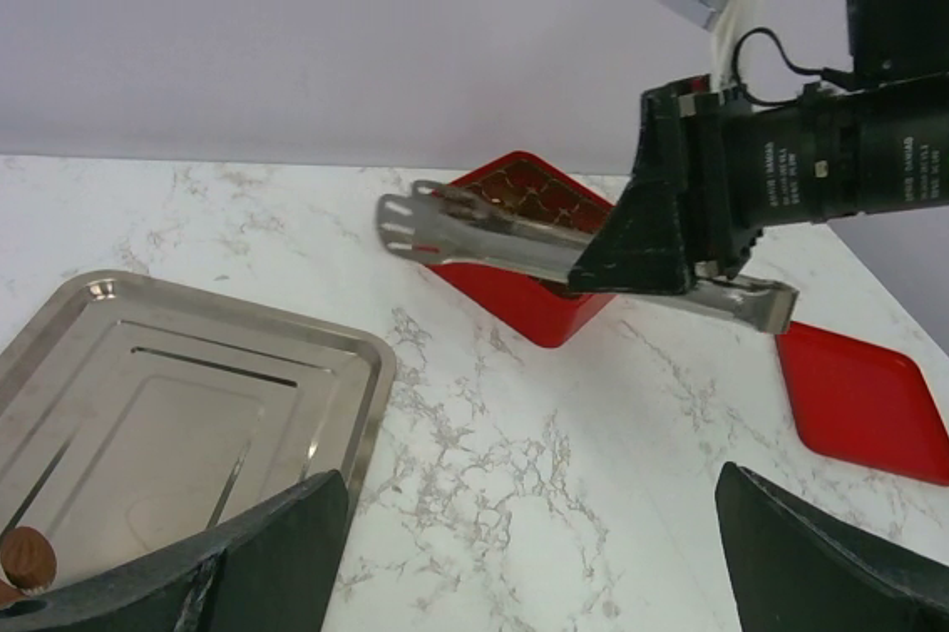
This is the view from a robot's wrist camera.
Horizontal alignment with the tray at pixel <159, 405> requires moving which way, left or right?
left
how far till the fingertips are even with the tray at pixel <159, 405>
21.7 centimeters
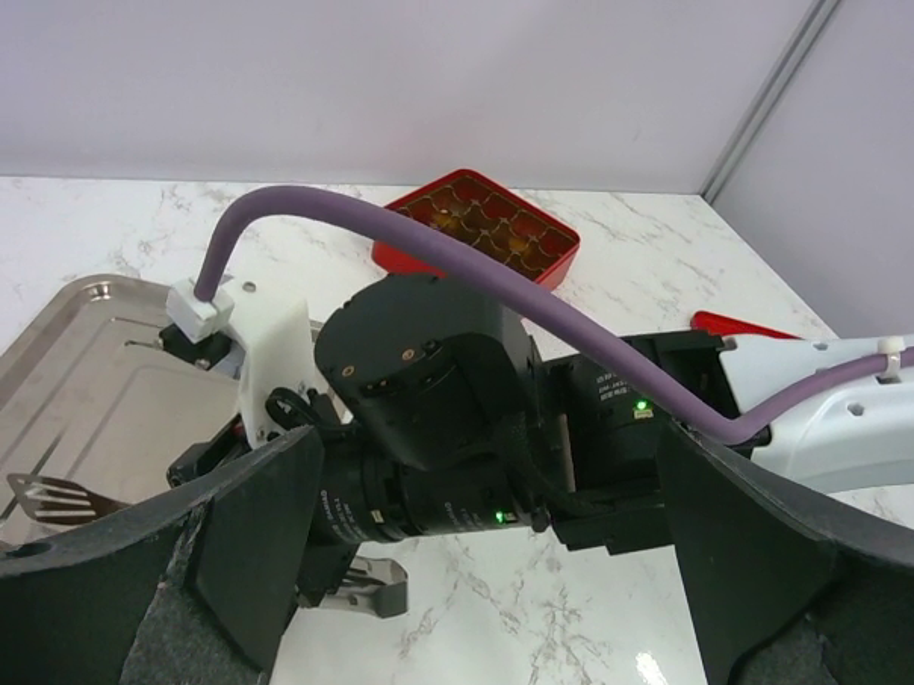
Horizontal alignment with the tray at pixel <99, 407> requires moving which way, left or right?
left
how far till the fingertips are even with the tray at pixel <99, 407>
18.4 centimeters
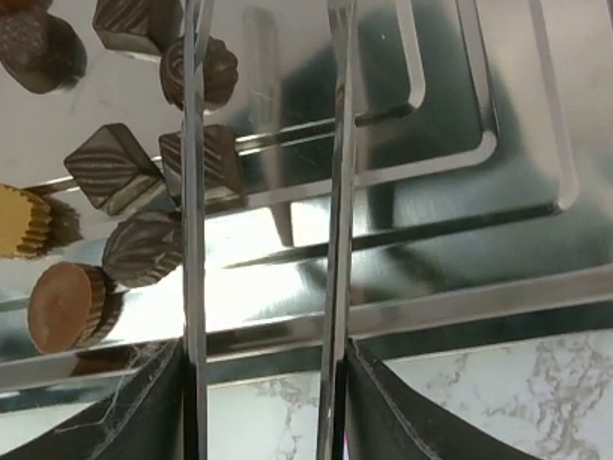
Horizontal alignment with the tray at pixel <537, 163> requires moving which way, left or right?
right
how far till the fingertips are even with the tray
8.1 centimeters
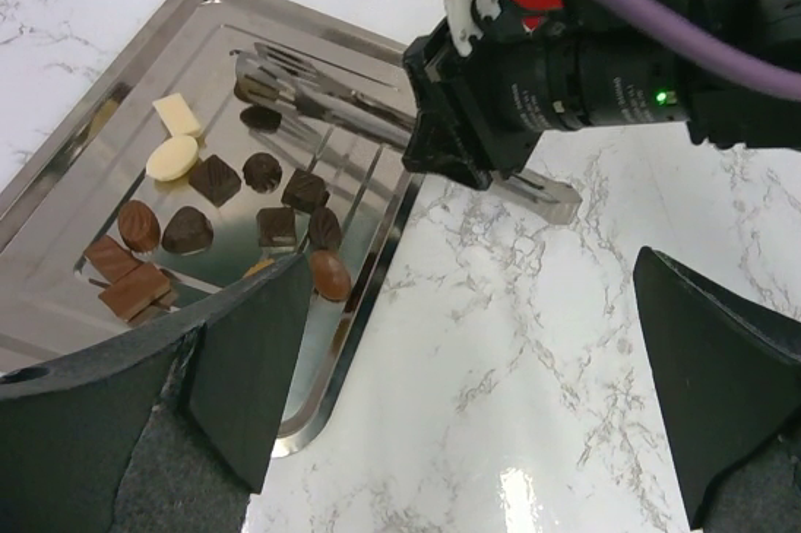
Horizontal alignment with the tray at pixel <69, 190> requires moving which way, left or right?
left
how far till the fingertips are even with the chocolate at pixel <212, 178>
19.2 centimeters
